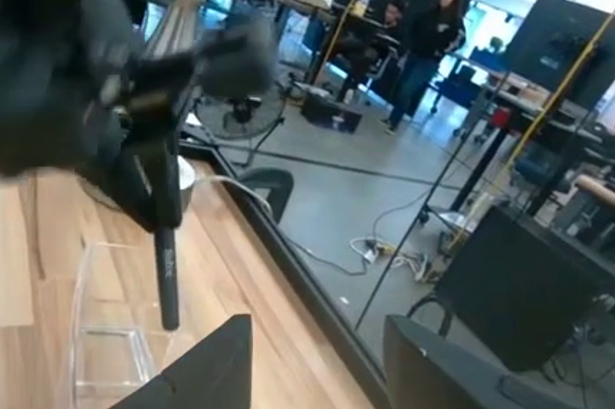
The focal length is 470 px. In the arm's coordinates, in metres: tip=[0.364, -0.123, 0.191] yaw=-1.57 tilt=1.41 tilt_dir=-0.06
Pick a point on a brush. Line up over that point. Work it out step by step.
Brush: at (167, 274)
Spot straight below the gripper: below the picture
Offset right in the picture ≈ -0.041 m
Offset up in the picture ≈ 0.148 m
Picture right, in the arm's axes = (cos(yaw), sin(yaw)) = (cos(-1.57), sin(-1.57)) = (0.001, -1.000)
Picture up, in the arm's axes = (-sin(yaw), cos(yaw)) = (1.000, 0.001)
Move = offset right * picture right + offset up * picture up = -0.041 * (0.001, -1.000) + 0.148 * (1.000, 0.001) = (0.148, 0.041) m
Target = tip + move = (0.364, -0.123) + (0.148, 0.041) = (0.512, -0.082) m
Length of the move = sqrt(0.148^2 + 0.041^2) = 0.154 m
Lined up before moving (within 0.02 m)? 0.154 >= 0.02, so no
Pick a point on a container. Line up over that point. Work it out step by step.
Container: at (109, 339)
Spot straight below the gripper: below the picture
Offset right in the picture ≈ -0.067 m
Offset up in the picture ≈ 0.183 m
Picture right, in the arm's axes = (cos(yaw), sin(yaw)) = (cos(-1.57), sin(-1.57)) = (0.001, -1.000)
Picture up, in the arm's axes = (-sin(yaw), cos(yaw)) = (1.000, 0.001)
Move = offset right * picture right + offset up * picture up = -0.067 * (0.001, -1.000) + 0.183 * (1.000, 0.001) = (0.183, 0.067) m
Target = tip + move = (0.364, -0.123) + (0.183, 0.067) = (0.547, -0.056) m
Length of the move = sqrt(0.183^2 + 0.067^2) = 0.195 m
Lined up before moving (within 0.02 m)? 0.195 >= 0.02, so no
